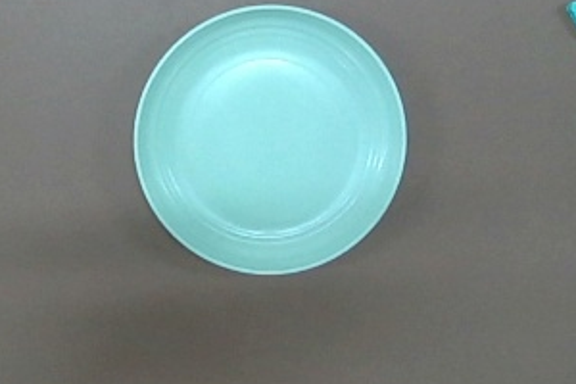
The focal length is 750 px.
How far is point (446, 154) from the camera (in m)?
0.567
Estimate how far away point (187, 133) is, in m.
0.560
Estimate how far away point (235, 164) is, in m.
0.562
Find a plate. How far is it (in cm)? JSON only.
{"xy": [269, 114], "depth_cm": 55.9}
